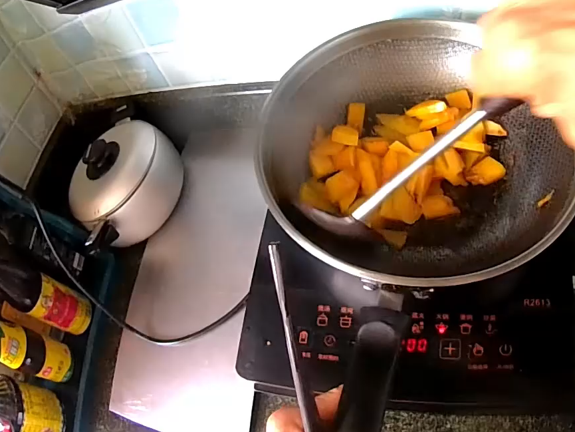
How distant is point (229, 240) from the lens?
2.103ft

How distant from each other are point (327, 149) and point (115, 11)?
0.440 meters

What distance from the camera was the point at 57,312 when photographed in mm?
553

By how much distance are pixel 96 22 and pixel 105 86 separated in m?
0.168

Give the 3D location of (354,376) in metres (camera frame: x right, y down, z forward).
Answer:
(0.038, 0.099, 0.237)

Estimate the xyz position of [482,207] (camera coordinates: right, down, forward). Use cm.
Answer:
(19.4, -0.8, 37.6)

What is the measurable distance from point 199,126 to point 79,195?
0.832ft

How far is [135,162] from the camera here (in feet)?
2.013

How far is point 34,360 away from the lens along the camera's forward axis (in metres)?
0.516

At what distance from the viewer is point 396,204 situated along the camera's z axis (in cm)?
38.1

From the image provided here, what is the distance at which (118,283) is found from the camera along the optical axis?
0.649m

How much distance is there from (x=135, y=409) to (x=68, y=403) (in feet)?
0.434

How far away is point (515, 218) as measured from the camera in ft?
1.124

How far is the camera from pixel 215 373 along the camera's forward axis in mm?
548

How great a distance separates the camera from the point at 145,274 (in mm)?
640

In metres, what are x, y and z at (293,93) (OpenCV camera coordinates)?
(0.004, -0.127, 0.415)
